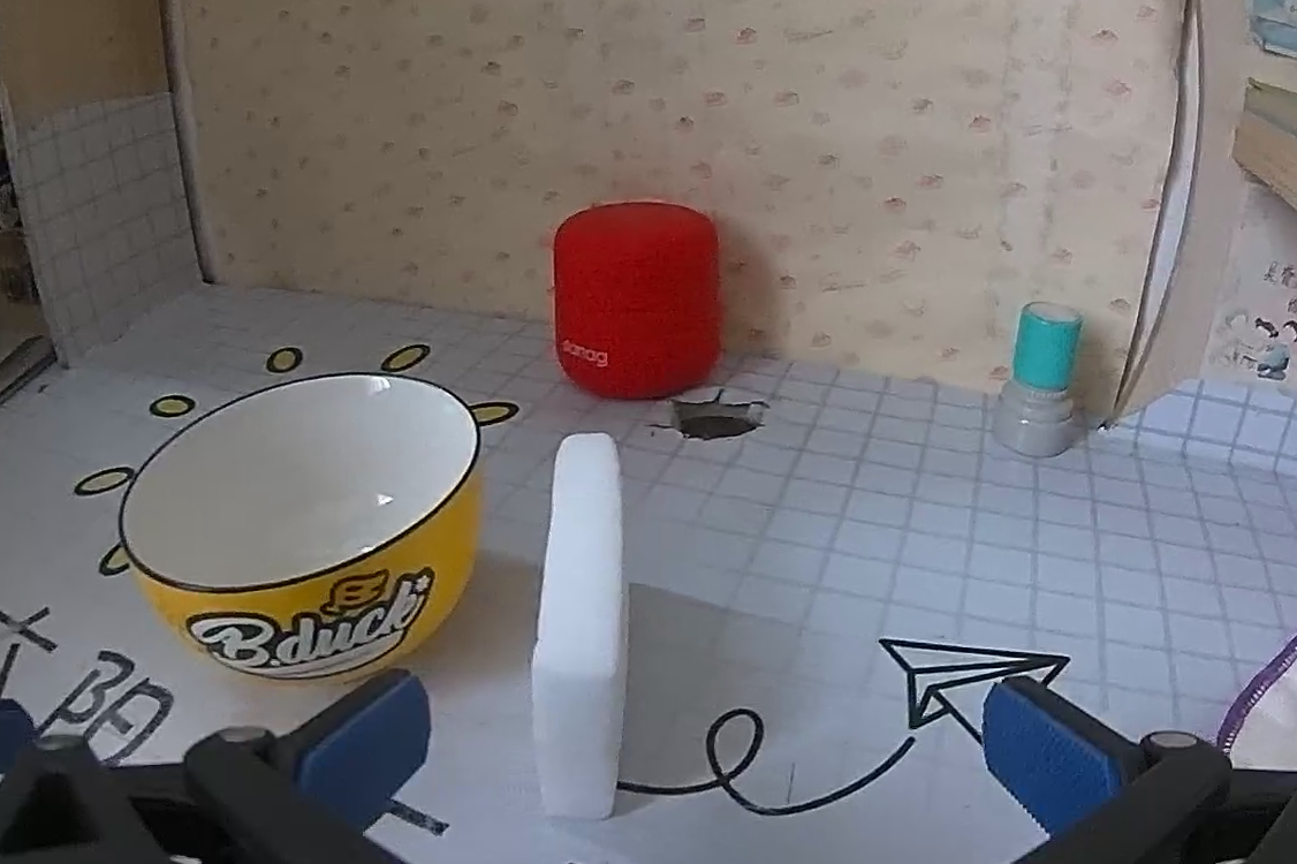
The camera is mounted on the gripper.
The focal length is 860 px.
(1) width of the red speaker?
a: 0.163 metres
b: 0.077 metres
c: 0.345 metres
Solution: b
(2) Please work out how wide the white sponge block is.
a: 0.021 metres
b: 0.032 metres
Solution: a
